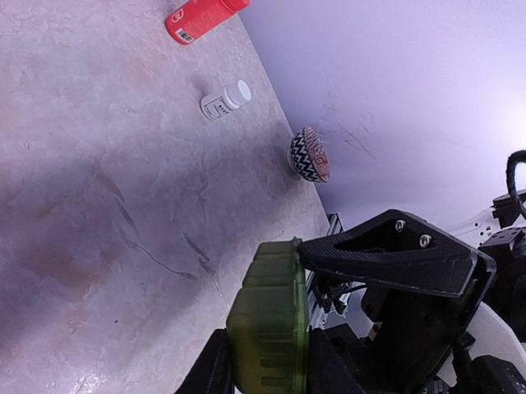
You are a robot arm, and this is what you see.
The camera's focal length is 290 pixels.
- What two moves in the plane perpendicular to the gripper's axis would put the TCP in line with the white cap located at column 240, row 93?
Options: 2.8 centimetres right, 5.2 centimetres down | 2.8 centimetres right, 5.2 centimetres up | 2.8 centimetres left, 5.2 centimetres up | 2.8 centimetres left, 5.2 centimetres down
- 2.8 centimetres left, 5.2 centimetres up
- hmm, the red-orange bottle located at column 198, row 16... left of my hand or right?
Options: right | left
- left
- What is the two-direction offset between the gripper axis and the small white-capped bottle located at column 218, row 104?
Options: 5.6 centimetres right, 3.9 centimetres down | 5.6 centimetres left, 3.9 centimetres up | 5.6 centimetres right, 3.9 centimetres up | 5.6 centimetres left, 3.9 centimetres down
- 5.6 centimetres left, 3.9 centimetres up
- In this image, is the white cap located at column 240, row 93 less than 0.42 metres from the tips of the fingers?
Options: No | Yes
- Yes
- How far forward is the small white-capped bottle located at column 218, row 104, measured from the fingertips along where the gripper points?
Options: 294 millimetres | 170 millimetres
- 294 millimetres
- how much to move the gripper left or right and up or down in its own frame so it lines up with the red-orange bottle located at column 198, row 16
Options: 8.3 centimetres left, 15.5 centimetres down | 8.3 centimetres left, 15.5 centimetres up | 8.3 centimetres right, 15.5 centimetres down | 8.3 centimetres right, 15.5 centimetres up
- 8.3 centimetres left, 15.5 centimetres up
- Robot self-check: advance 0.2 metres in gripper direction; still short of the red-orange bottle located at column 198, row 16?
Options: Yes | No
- Yes
